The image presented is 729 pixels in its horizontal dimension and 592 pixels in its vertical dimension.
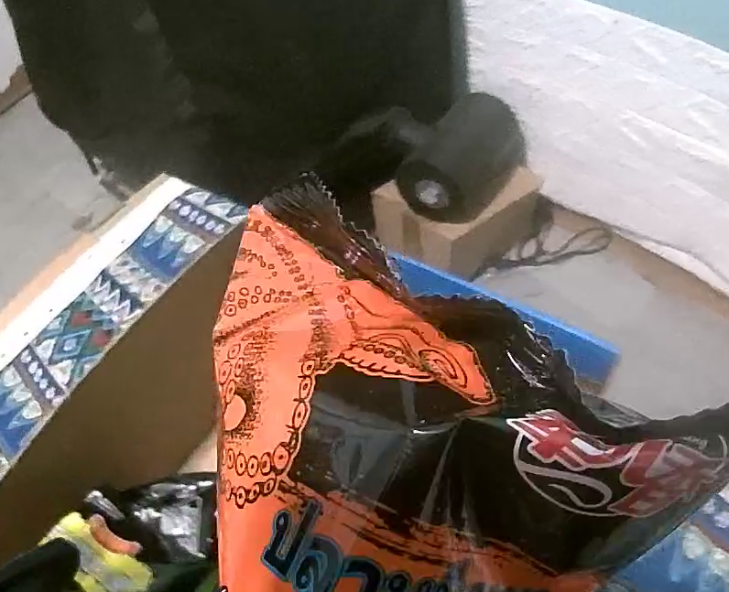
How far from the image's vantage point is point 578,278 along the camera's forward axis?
87.3 centimetres

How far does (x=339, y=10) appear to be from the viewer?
0.656 metres

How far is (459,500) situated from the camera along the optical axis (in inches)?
2.44

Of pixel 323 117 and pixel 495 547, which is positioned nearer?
pixel 495 547

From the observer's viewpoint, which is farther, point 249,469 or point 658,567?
point 658,567

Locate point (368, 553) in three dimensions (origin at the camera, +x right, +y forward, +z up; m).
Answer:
(0.000, 0.061, -0.030)

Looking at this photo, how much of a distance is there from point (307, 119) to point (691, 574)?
0.669 meters

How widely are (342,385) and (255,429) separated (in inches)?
0.49

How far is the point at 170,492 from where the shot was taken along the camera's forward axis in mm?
280

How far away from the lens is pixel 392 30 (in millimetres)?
738

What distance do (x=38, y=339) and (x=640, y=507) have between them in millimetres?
499

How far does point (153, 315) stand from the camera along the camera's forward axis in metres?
0.291

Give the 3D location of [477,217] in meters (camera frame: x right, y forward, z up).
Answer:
(0.168, 0.839, 0.122)

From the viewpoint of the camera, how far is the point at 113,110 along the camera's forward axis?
0.671 metres

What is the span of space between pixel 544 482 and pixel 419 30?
82.7cm

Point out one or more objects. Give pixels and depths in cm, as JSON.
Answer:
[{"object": "orange bag", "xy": [403, 553], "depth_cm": 6.1}]

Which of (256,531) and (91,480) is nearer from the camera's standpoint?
(256,531)

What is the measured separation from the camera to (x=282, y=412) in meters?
0.067
